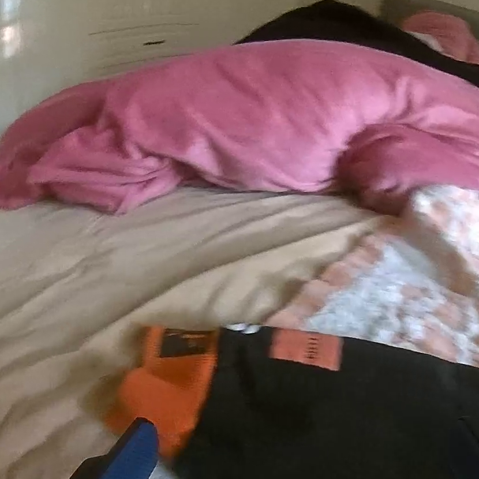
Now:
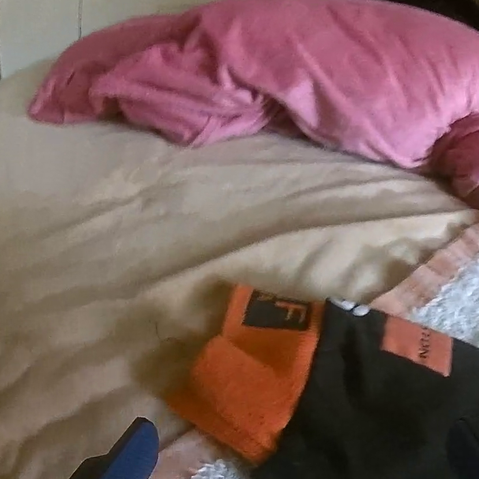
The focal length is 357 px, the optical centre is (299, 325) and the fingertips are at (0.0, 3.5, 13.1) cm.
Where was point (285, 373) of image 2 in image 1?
[190, 389]
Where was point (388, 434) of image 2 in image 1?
[279, 425]
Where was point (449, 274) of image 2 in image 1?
[341, 282]
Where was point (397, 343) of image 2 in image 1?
[285, 350]
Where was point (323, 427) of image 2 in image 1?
[224, 426]
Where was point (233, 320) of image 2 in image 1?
[150, 355]
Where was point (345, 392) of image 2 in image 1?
[241, 396]
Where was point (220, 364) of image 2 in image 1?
[137, 389]
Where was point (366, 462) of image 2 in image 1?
[262, 450]
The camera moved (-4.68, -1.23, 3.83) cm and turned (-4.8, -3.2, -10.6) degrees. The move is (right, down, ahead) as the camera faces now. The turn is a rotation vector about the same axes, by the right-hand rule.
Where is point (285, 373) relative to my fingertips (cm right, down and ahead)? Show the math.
In image 1: (190, 389)
Lens distortion: too large to triangulate
Estimated depth: about 15.0 cm
Right of the camera = (x - centre x) * depth / focal length = (285 - 299) * 15.0 / 357 = -0.6 cm
Down from the camera = (y - centre y) * depth / focal length = (373 - 325) * 15.0 / 357 = 2.0 cm
Offset = (right, down, depth) - fingertips = (-0.6, 2.0, 15.0) - (0.0, 3.5, 13.1) = (-0.6, -1.5, 1.9) cm
Between the fingers? no
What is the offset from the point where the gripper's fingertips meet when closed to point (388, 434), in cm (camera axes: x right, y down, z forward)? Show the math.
In image 1: (279, 425)
Lens distortion: small
Corrected for the turn = (279, 425) rotated by (4.8, 3.2, 10.6) degrees = (284, 390)
Parallax in x = 284 - 388 = -104 px
Pixels from centre = 284 - 299 = -15 px
Depth = (focal length * move right - pixels from centre * move ahead) / parallax = (357 * (-4.68) - (-15) * 3.83) / (-104) = (-1670.76 - (-57.45)) / (-104) = -1613.31 / (-104) = 15.5 cm
Right of the camera: about 4.1 cm
Down from the camera: about 5.0 cm
Offset = (right, down, depth) - fingertips = (4.1, 5.0, 15.5) - (0.0, 3.5, 13.1) = (4.1, 1.5, 2.4) cm
Between the fingers? no
